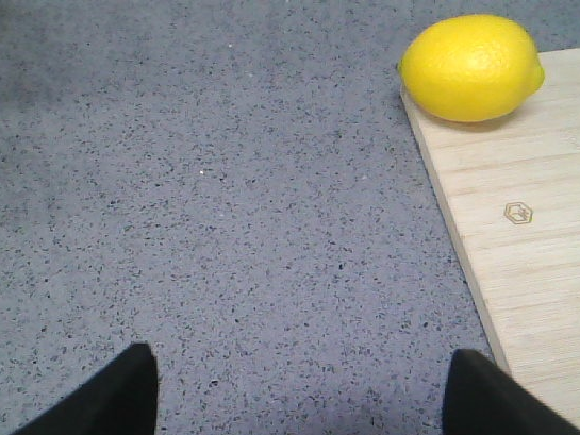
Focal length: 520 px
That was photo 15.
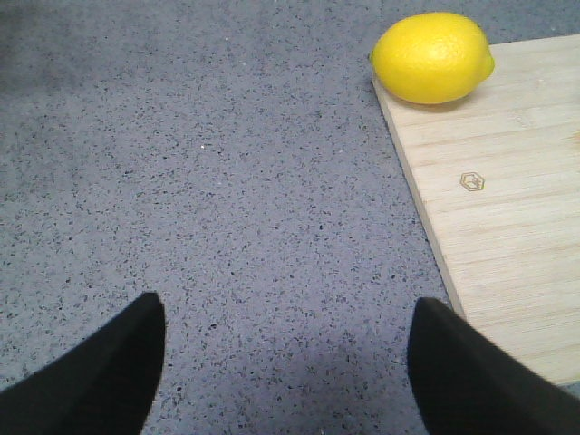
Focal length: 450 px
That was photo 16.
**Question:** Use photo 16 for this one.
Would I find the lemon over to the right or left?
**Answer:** Right.

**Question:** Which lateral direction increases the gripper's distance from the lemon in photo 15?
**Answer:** Left.

